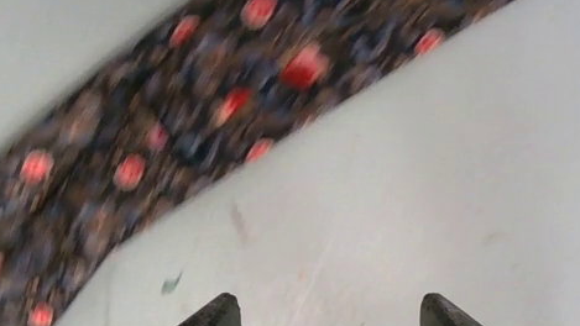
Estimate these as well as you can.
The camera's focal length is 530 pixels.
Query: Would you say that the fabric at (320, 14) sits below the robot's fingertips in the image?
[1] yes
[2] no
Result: 2
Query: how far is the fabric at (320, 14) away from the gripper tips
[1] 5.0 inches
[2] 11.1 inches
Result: 1
